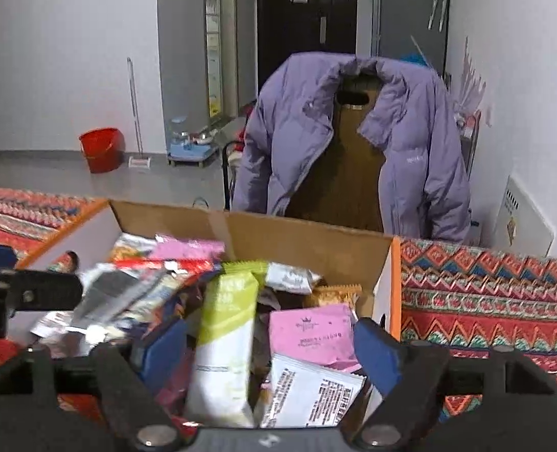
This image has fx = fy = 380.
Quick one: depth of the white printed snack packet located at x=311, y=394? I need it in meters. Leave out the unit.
0.225
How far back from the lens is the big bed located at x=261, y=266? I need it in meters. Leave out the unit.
not in this picture
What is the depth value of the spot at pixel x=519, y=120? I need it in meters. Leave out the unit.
1.088
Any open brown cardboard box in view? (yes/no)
yes
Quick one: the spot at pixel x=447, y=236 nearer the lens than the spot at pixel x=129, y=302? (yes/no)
no
